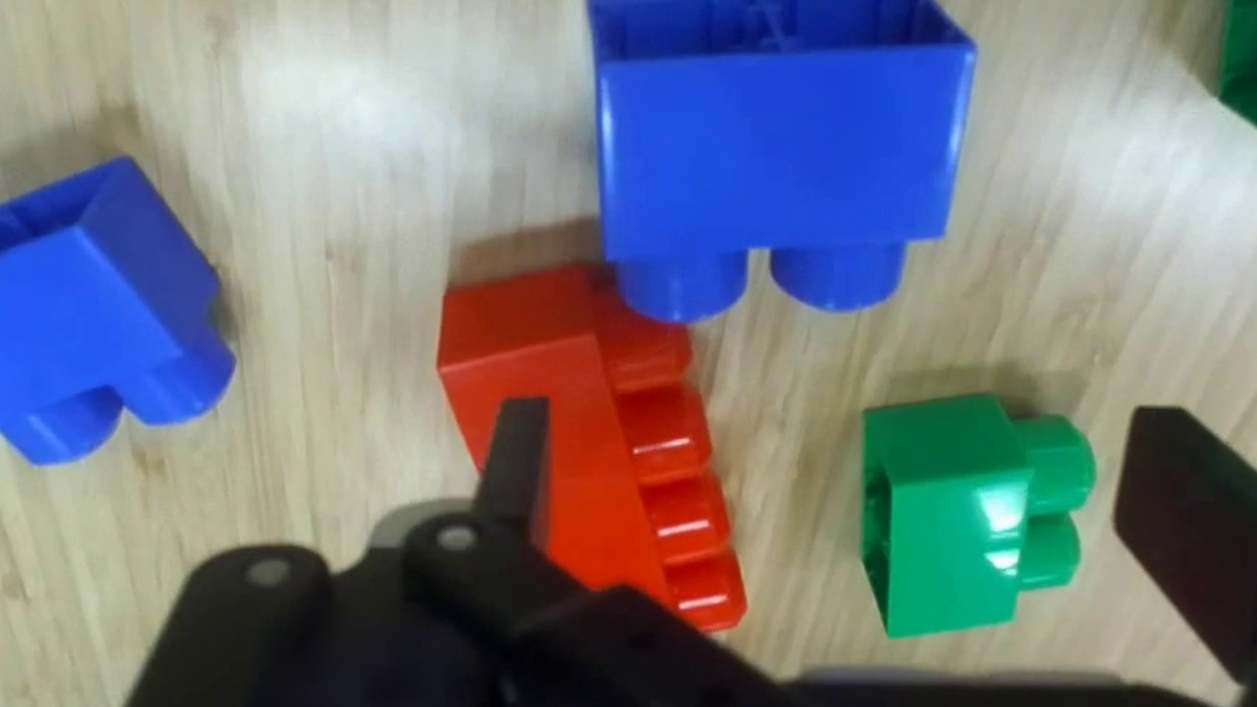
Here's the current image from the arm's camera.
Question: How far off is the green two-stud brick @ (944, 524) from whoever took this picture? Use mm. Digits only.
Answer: 283

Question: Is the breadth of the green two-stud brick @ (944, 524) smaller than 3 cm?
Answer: No

